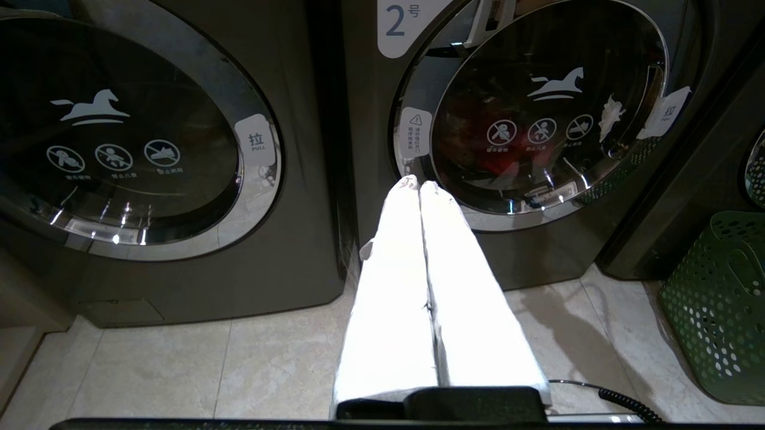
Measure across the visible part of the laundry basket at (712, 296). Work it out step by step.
Real span ≈ 41.8 cm
Edge pixels: (712, 217), (712, 396)
Apparent span = 396 - 217 = 179 px
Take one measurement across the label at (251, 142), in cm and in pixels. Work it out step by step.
Real span ≈ 5.7 cm
Edge pixels: (240, 146), (272, 137)
Apparent span = √((272 - 240)² + (146 - 137)²) = 33 px
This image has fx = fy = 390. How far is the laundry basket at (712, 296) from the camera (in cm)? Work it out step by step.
Depth = focal length · real span / apparent span = 390 · 41.8 / 179 = 91.1 cm
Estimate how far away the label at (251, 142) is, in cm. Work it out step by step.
Depth = focal length · real span / apparent span = 390 · 5.7 / 33 = 67.4 cm
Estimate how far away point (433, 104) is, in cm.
64.3
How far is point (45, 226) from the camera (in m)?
0.723
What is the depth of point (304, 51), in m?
0.584
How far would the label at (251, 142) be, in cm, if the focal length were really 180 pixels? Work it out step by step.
Depth = focal length · real span / apparent span = 180 · 5.7 / 33 = 31.1 cm
